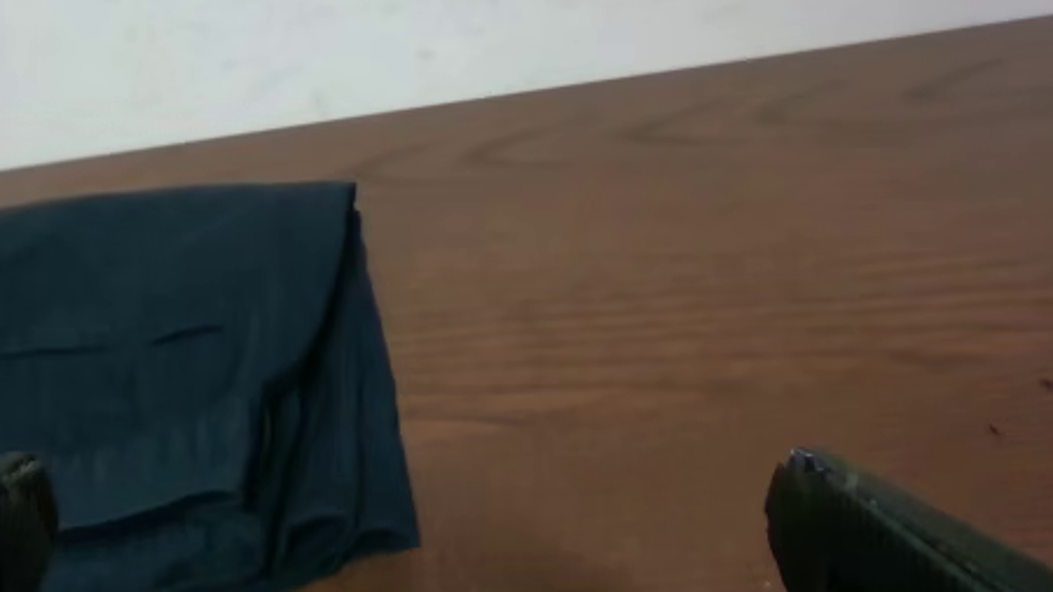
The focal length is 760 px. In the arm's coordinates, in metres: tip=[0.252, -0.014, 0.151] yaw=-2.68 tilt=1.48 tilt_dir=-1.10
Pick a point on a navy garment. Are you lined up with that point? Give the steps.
Navy garment: at (132, 335)
Where the gripper would land if it went straight down: below the image
Gap right in the image ≈ -0.132 m
Gap up in the image ≈ 0.183 m
Image right, in the arm's axes = (cos(yaw), sin(yaw)) = (cos(-2.68), sin(-2.68)) = (-0.895, -0.445)
Image up, in the arm's axes = (-sin(yaw), cos(yaw)) = (0.445, -0.895)
Move = gap right × image right + gap up × image up = -0.132 × (-0.895, -0.445) + 0.183 × (0.445, -0.895) = (0.200, -0.105) m
New position = tip + move = (0.252, -0.014) + (0.200, -0.105) = (0.452, -0.119) m
Length of the move = √(0.200² + (-0.105)²) = 0.226 m
Lined up (within 0.02 m)? 0.226 ≥ 0.02, so no
